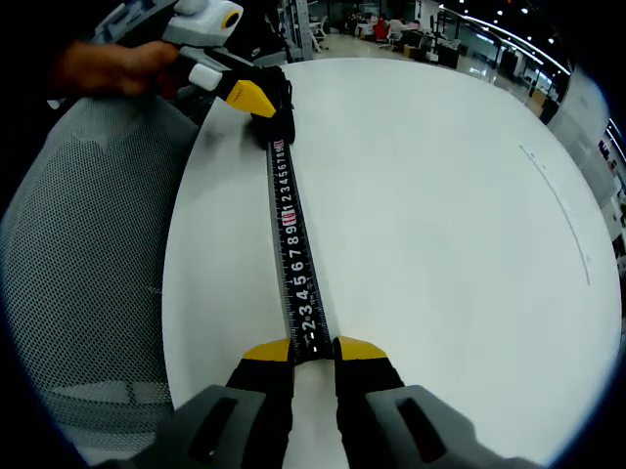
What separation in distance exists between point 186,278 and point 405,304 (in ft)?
0.59

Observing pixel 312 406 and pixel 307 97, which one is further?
pixel 307 97

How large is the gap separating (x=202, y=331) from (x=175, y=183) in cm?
21.1

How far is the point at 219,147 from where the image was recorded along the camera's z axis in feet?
0.77

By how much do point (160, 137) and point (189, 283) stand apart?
0.770ft

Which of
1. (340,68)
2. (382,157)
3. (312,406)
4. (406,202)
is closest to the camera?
(312,406)

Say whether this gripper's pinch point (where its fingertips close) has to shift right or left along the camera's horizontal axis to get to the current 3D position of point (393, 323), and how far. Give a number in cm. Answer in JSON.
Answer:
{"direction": "right", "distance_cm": 4.9}

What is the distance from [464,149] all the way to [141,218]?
408 mm

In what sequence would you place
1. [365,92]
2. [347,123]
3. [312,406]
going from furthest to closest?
[365,92] → [347,123] → [312,406]

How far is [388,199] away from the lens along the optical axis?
0.17 m

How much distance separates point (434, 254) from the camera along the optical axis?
0.15 metres

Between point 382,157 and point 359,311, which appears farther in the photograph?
point 382,157

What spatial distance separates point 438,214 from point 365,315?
0.11 metres

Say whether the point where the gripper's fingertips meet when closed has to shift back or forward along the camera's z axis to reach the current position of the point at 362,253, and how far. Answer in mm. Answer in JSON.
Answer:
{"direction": "forward", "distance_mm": 27}

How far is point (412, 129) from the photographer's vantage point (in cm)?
22.0

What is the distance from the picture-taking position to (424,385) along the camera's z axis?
10.4 centimetres

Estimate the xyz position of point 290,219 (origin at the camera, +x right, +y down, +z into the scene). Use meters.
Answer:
(-0.020, -0.017, 0.153)

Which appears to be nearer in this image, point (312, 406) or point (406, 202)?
point (312, 406)

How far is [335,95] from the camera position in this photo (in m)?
0.27

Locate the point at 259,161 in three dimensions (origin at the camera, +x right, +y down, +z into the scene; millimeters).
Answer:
(-62, -88, 209)

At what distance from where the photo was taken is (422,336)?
0.12 meters

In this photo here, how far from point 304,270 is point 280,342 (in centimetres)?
4.9

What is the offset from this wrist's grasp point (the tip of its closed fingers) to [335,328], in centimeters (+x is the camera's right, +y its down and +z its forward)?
(0.9, -0.3, 0.4)

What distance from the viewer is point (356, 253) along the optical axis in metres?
0.15

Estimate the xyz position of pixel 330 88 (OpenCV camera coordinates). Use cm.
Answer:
(2.4, -27.1, 29.0)

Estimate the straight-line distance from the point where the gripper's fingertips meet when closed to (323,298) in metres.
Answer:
0.03

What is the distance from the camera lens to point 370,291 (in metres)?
0.14
